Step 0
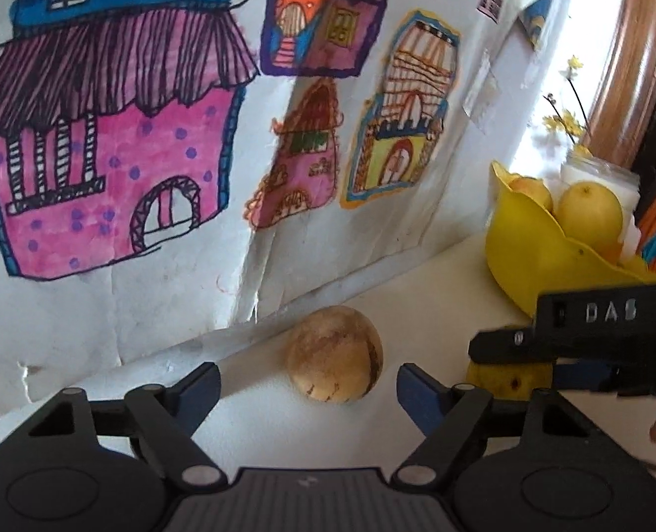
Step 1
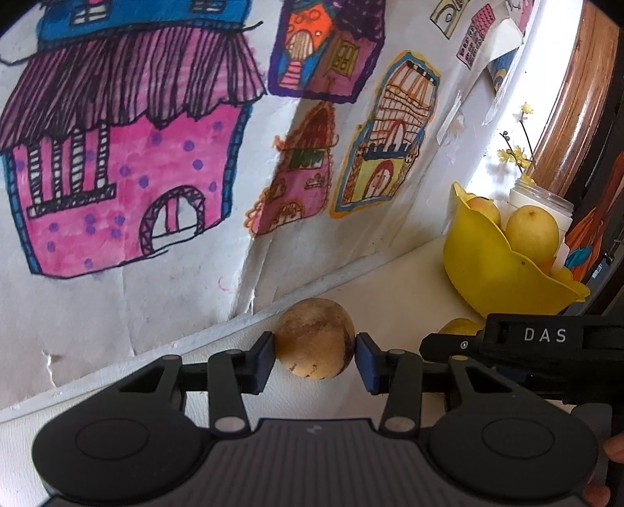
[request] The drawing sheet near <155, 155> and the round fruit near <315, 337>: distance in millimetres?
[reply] approx. 104mm
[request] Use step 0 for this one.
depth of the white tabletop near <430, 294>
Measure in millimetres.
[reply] approx. 283mm
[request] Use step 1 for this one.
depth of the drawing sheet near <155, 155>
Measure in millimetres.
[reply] approx. 67mm
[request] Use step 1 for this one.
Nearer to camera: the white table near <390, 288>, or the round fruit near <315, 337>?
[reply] the round fruit
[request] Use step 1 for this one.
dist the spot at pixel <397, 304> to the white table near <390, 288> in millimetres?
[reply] approx. 20mm
